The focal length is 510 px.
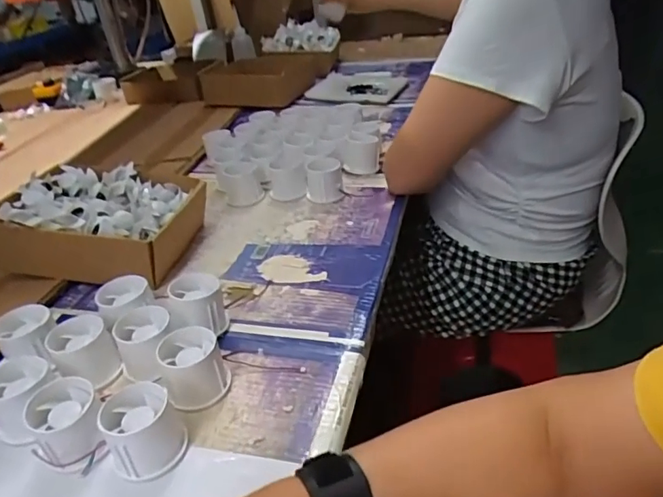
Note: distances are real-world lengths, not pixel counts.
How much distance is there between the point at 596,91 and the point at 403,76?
683 millimetres

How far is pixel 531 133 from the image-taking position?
0.645 m

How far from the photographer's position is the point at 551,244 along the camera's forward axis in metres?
0.759

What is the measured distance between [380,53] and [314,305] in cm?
131.2

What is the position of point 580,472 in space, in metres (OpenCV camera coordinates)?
(0.152, 0.137, 0.309)

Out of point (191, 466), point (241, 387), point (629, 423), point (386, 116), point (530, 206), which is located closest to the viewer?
point (629, 423)

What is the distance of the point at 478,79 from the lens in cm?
59.2

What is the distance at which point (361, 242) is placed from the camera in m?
0.645

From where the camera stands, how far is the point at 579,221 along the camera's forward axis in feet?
2.441

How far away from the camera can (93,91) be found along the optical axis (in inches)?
53.66

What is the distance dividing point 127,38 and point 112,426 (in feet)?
4.471

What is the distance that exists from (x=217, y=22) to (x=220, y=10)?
0.212 ft

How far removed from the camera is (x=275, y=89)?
1.081 metres

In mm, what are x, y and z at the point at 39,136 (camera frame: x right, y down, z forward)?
(-668, -256, 1161)

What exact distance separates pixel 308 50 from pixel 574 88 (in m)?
0.857

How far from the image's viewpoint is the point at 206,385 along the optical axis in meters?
0.443

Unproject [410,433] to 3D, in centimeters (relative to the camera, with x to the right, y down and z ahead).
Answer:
(5.0, 11.8, 32.2)

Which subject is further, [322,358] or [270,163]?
[270,163]

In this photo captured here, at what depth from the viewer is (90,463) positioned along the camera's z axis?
15.58 inches

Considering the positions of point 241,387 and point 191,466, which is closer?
point 191,466

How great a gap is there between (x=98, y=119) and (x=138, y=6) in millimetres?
358

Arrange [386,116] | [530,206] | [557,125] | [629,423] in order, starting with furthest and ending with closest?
[386,116] → [530,206] → [557,125] → [629,423]

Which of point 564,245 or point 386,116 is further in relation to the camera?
point 386,116
